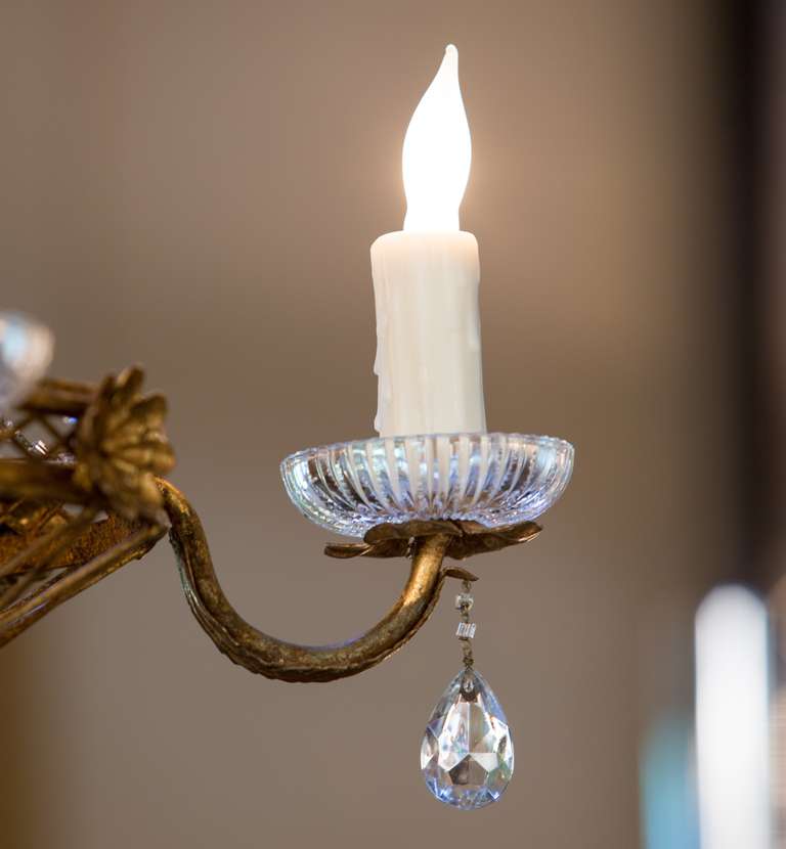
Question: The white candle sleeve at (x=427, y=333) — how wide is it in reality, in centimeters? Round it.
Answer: around 3 cm

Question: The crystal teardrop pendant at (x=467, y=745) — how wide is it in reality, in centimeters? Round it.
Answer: around 3 cm

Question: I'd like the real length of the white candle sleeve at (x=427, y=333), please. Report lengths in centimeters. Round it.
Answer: around 7 cm

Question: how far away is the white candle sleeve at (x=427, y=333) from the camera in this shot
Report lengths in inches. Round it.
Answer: around 27 in

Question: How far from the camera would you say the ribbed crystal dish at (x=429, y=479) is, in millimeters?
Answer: around 635 mm

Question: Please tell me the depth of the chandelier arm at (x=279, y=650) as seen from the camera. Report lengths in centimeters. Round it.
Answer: around 67 cm

